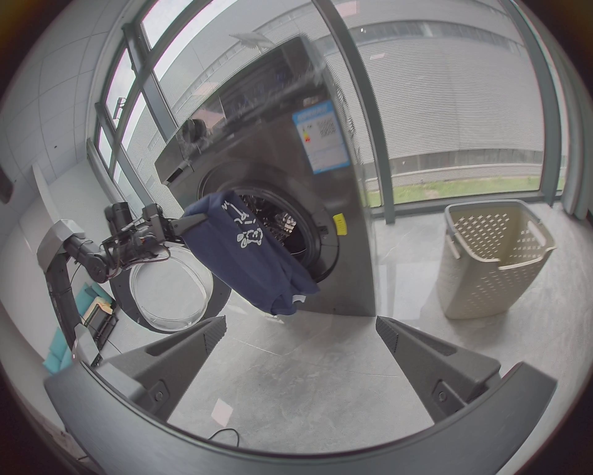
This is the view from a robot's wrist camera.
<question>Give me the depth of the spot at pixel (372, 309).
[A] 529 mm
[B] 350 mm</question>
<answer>A</answer>
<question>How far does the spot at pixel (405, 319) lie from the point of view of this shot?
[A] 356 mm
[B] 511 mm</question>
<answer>B</answer>
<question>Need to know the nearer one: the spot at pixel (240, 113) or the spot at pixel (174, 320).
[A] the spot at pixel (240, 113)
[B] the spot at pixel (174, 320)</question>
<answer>A</answer>
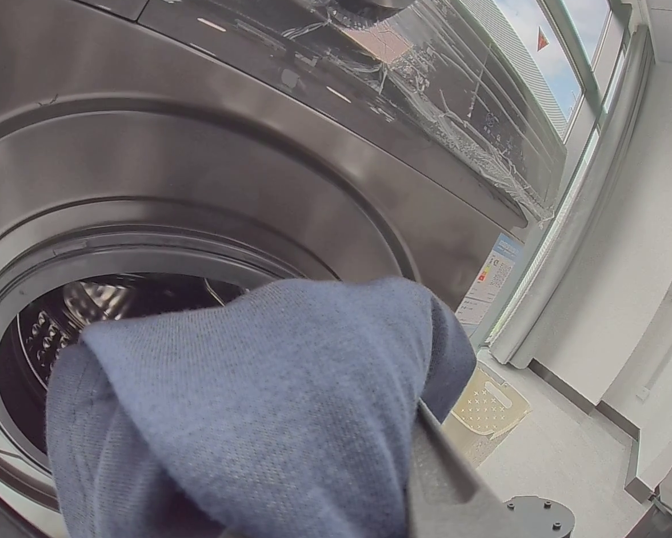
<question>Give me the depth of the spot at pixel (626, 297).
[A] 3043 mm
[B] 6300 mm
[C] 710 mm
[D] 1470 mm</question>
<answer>D</answer>
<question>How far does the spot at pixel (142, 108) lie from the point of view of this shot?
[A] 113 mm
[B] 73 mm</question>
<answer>A</answer>
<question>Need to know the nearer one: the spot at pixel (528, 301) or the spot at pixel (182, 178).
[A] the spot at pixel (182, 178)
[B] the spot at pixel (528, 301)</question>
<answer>A</answer>
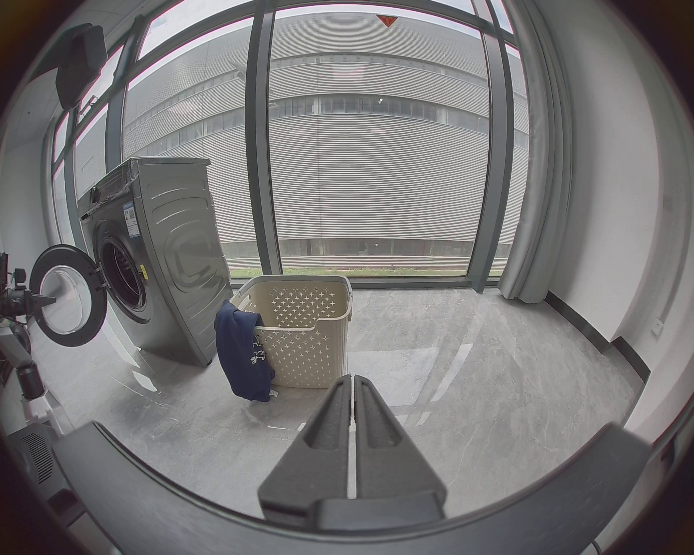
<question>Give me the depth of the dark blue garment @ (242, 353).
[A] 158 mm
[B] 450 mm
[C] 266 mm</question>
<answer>B</answer>
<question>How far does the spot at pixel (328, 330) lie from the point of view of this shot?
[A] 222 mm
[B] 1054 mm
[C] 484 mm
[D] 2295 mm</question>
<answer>C</answer>
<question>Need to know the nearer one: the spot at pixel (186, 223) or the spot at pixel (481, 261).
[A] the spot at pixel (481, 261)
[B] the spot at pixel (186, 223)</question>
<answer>B</answer>
